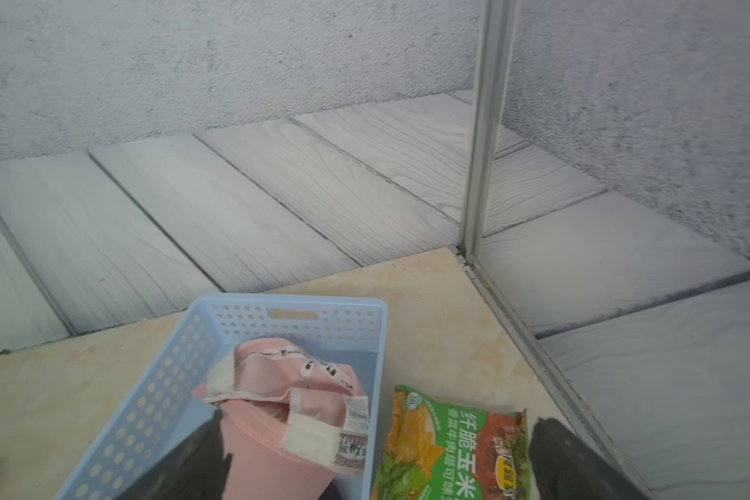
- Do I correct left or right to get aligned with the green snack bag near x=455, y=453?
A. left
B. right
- B
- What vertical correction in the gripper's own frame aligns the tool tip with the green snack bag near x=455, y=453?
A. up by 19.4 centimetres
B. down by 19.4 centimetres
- B
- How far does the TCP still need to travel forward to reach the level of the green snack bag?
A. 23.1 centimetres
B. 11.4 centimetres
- B
